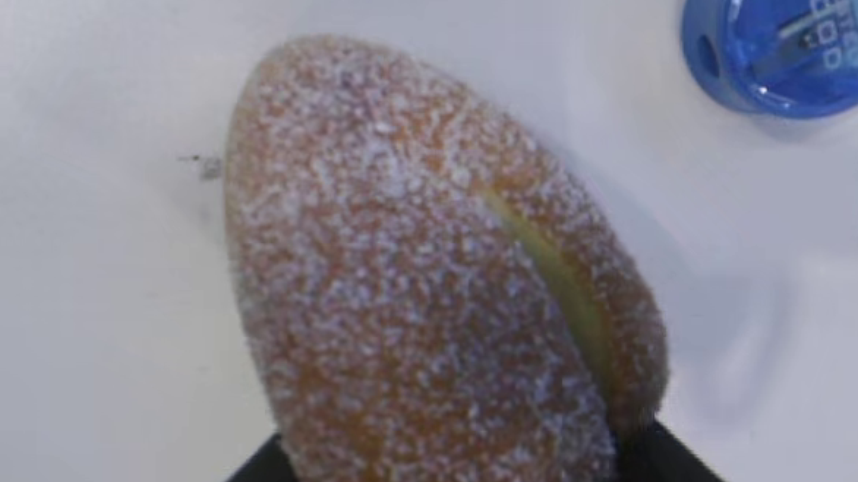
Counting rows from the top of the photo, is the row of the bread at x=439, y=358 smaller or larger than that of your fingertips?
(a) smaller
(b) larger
a
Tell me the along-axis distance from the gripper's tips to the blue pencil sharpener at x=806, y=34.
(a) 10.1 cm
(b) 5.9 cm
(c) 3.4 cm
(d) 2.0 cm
c
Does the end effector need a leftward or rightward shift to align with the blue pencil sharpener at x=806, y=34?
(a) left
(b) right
b
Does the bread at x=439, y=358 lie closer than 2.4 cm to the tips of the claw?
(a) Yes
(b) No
b
